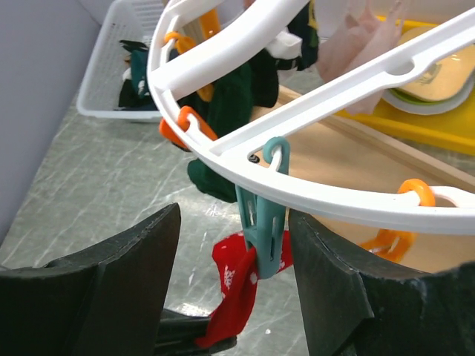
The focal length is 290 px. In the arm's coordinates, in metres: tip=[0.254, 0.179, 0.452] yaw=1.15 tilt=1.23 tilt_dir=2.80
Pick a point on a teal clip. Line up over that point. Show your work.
Teal clip: pixel (262, 230)
Spot straight below the gripper: (238, 216)
Gap right in the picture ≈ 0.014 m
Gap up in the picture ≈ -0.008 m
Picture right, in the arm's axes = (cos(yaw), sin(yaw)) = (cos(1.15), sin(1.15)) = (0.408, 0.913)
Picture up, in the arm's axes = (-sin(yaw), cos(yaw)) = (-0.913, 0.408)
Move = gap right * picture right + gap up * picture up = 0.014 * (0.408, 0.913) + (-0.008) * (-0.913, 0.408) = (0.013, 0.010) m
Goal = tip + move = (0.254, 0.179) + (0.013, 0.010) = (0.267, 0.189) m
Distance to move = sqrt(0.013^2 + 0.010^2) = 0.016 m
Lined up already (within 0.02 m)? 0.016 < 0.02, so yes
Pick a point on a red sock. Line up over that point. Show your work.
Red sock: pixel (239, 285)
Spot straight below the gripper: (238, 216)
Gap right in the picture ≈ -0.001 m
Gap up in the picture ≈ -0.035 m
Picture right, in the arm's axes = (cos(yaw), sin(yaw)) = (cos(1.15), sin(1.15)) = (0.408, 0.913)
Picture up, in the arm's axes = (-sin(yaw), cos(yaw)) = (-0.913, 0.408)
Move = gap right * picture right + gap up * picture up = -0.001 * (0.408, 0.913) + (-0.035) * (-0.913, 0.408) = (0.032, -0.015) m
Goal = tip + move = (0.254, 0.179) + (0.032, -0.015) = (0.286, 0.164) m
Distance to move = sqrt(0.032^2 + (-0.015)^2) = 0.035 m
Lined up already (within 0.02 m)? 0.035 >= 0.02, so no
